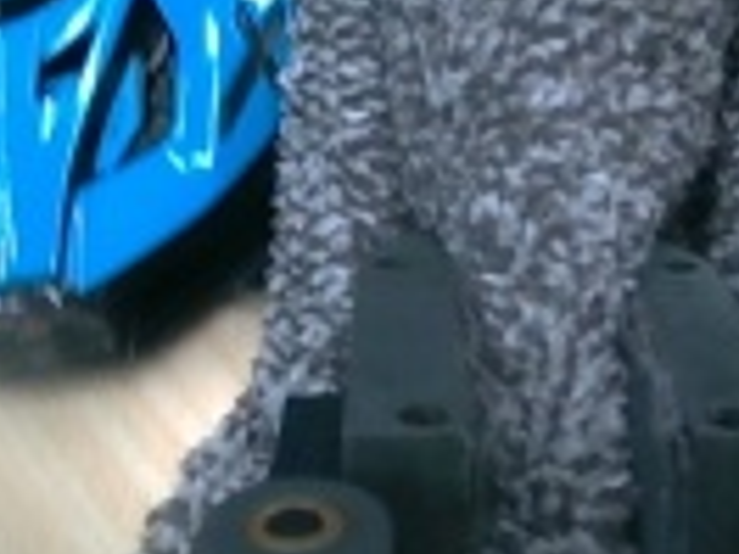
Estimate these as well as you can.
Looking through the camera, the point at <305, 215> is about 9.9 cm away.
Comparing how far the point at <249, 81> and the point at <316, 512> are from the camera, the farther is the point at <249, 81>.
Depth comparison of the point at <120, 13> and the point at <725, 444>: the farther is the point at <120, 13>.
